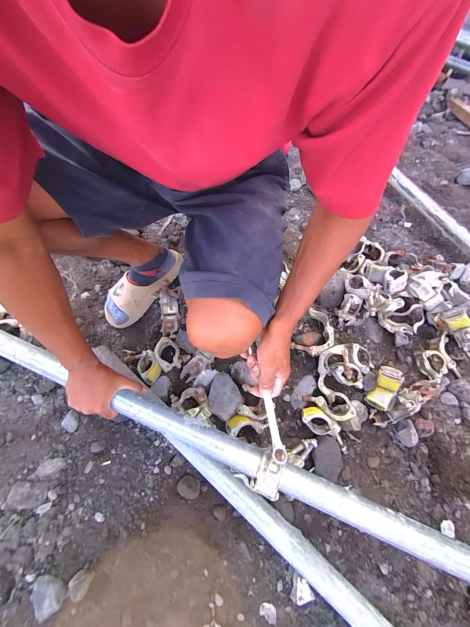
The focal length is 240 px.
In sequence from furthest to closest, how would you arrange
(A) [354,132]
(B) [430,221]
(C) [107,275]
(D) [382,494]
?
1. (B) [430,221]
2. (C) [107,275]
3. (D) [382,494]
4. (A) [354,132]

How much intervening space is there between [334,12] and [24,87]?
241 mm

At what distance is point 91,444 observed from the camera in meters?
0.53

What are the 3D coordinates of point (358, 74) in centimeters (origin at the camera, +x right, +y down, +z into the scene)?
(8.2, -15.8, 15.6)

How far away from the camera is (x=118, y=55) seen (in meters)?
0.14

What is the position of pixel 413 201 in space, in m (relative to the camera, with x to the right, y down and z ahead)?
(0.633, -0.395, 0.833)

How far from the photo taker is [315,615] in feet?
1.55

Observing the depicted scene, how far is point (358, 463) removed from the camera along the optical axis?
56.4cm

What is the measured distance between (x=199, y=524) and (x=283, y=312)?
1.587 feet

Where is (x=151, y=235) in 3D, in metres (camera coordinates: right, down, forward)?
(-0.279, -0.261, 0.787)

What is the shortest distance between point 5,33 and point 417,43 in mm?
265

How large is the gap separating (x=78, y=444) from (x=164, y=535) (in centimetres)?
26.5

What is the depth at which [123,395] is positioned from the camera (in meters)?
0.48

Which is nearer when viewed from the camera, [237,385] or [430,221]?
[237,385]

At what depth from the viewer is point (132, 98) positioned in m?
0.16

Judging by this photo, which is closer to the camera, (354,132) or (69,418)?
(354,132)

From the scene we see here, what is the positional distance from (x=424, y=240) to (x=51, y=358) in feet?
3.86

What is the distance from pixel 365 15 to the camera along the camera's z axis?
12.9 centimetres

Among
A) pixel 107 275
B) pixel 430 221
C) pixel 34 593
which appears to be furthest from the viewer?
pixel 430 221

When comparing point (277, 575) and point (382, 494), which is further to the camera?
point (382, 494)

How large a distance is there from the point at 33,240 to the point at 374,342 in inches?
30.35

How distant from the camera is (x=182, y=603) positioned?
1.438 feet

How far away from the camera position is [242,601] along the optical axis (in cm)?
46.0
